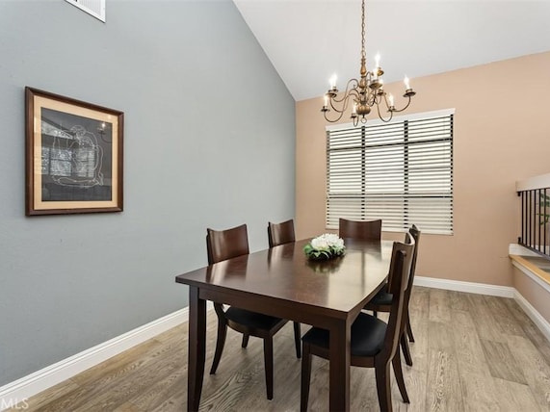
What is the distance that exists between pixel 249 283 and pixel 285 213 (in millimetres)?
3032

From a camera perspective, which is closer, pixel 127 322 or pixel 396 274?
pixel 396 274

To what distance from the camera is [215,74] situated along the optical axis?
301cm

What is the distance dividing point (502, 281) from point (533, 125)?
1.82 meters

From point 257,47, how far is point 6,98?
294 cm

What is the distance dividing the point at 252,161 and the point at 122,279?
206cm

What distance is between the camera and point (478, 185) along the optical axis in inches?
133

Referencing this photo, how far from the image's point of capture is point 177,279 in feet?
4.62

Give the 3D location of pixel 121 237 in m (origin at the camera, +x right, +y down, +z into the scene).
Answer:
(-1.17, 0.24, 2.13)

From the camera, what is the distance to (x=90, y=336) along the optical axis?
75.9 inches

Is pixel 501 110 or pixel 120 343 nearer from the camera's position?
pixel 120 343

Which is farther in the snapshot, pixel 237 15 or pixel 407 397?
pixel 237 15

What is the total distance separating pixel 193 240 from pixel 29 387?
57.8 inches

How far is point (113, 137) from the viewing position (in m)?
2.06

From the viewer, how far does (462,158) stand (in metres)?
3.47

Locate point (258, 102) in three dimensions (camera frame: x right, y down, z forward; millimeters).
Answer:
(-217, -1380, 3722)

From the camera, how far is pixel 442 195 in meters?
3.60

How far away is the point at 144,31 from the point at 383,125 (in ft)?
10.2

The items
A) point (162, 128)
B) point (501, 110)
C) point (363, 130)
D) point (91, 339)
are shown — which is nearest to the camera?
point (91, 339)

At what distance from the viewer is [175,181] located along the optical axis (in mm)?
2570

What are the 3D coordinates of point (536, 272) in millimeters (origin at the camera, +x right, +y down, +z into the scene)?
(2374, 606, 2514)

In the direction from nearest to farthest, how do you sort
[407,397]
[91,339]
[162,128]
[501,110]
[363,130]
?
1. [407,397]
2. [91,339]
3. [162,128]
4. [501,110]
5. [363,130]

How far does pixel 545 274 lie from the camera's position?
95.7 inches
